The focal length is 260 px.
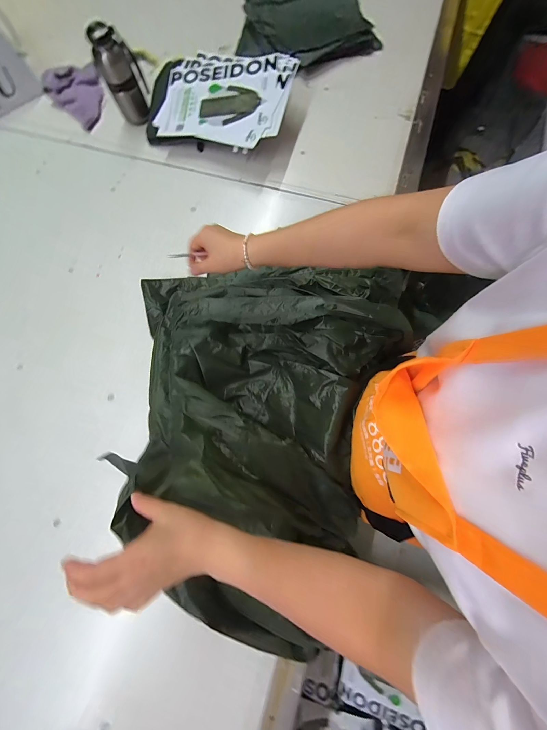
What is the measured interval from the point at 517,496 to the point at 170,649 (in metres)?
0.664

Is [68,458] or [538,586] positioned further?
[68,458]

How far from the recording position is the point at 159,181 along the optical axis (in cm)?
66.2

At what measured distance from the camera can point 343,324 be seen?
48.4 cm

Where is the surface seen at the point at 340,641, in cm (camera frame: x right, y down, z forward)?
(6.6, 27.2, 25.4)

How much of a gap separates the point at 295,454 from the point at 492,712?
12.29 inches

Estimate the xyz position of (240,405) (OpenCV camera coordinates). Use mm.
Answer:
(-67, 82, 525)

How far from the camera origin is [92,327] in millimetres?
607

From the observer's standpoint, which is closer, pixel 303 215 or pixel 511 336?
pixel 511 336

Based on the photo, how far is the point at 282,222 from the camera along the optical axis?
64.3 cm

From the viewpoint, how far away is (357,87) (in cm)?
79.8

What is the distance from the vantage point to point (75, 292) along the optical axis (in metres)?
0.600

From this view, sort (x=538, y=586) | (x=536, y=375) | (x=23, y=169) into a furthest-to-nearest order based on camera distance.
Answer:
(x=23, y=169) → (x=536, y=375) → (x=538, y=586)

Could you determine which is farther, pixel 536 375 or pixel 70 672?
pixel 70 672

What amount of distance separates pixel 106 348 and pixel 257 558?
56.2 cm

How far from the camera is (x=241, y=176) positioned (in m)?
0.639

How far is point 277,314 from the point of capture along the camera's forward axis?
0.505 meters

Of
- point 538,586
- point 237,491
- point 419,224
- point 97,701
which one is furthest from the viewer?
point 97,701

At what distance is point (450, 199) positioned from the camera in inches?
9.21

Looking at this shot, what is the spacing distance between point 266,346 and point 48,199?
2.331 ft

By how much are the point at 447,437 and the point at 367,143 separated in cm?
81.5

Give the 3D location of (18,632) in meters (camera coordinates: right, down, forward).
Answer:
(-0.442, 0.463, 0.448)

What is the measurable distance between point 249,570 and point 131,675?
0.439 meters
